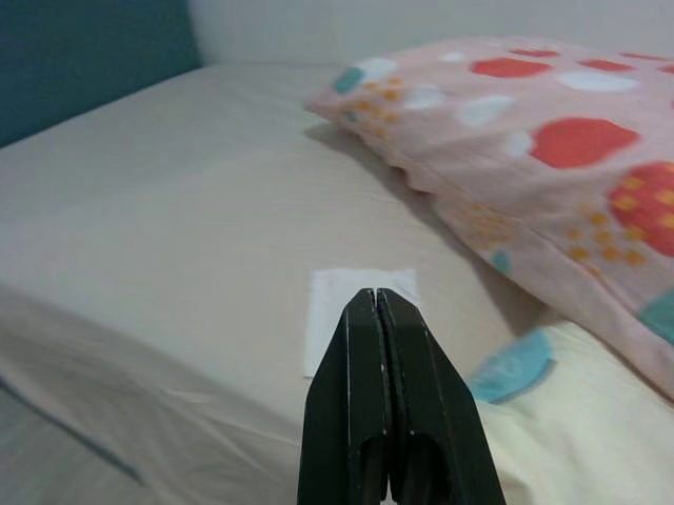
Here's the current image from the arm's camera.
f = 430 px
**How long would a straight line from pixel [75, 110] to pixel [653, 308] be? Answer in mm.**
That's roughly 1033 millimeters.

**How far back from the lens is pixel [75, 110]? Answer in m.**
That's 0.895 meters.

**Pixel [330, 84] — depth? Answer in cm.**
Approximately 57.6 centimeters.

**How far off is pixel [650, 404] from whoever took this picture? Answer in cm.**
23.7 centimeters, roughly.

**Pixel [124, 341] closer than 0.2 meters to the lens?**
no

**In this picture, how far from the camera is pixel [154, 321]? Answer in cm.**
38.5 centimeters, roughly.

